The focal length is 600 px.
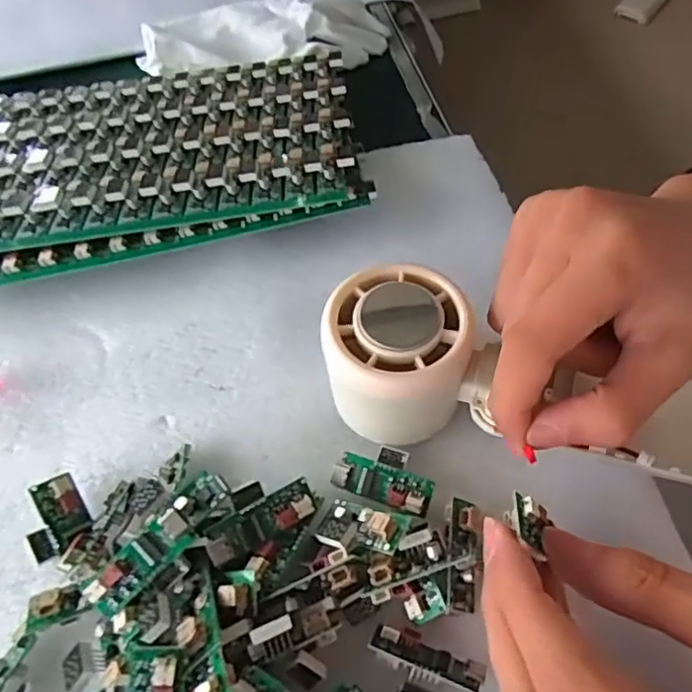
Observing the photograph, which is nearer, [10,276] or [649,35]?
[10,276]

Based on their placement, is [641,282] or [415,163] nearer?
[641,282]

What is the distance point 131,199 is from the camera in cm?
30.7

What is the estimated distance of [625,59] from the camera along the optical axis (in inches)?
25.36

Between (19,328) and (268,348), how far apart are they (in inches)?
4.59

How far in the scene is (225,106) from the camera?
1.147 ft

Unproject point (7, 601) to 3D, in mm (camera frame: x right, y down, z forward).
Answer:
(-119, 90, 242)

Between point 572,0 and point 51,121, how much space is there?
2.053ft

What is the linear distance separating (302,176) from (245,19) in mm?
184

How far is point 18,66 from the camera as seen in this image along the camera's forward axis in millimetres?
426

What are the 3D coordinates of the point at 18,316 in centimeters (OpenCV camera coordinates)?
(-15.0, -1.5, 30.4)

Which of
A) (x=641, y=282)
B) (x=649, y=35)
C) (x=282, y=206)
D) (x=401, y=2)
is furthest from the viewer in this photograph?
(x=649, y=35)

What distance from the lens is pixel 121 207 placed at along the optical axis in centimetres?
30.5

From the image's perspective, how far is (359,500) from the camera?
23.6 cm

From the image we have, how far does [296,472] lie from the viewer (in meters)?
0.25

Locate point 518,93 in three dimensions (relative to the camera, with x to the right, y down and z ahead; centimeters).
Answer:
(20.7, -30.5, 68.1)

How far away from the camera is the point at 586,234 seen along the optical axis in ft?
0.60

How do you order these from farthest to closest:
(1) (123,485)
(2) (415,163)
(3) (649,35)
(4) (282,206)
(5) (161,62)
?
(3) (649,35) → (5) (161,62) → (2) (415,163) → (4) (282,206) → (1) (123,485)

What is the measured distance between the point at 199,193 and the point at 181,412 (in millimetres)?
107

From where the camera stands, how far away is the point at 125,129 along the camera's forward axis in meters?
0.35

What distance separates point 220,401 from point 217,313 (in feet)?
0.15

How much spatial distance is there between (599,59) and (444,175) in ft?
1.56
